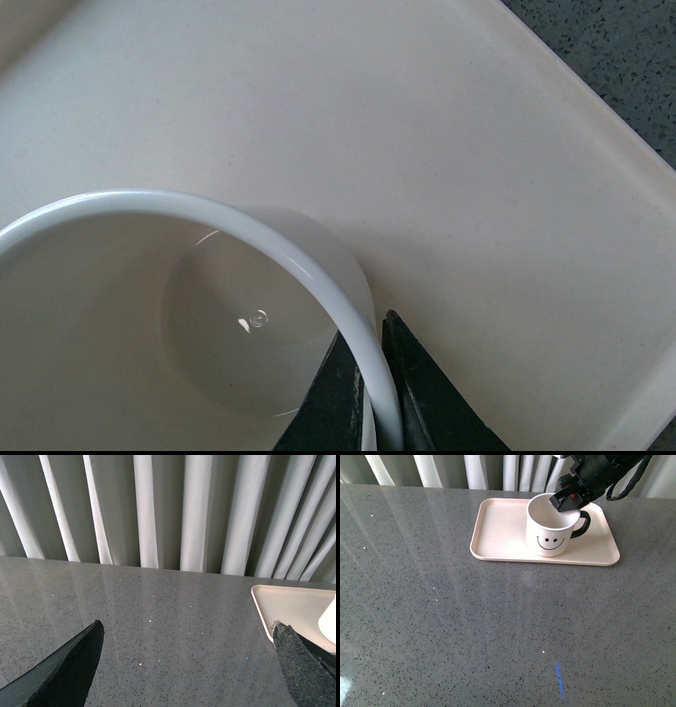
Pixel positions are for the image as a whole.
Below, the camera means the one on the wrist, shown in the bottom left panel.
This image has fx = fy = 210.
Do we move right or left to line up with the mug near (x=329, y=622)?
right
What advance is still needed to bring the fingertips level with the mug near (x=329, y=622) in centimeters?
23.0 centimetres
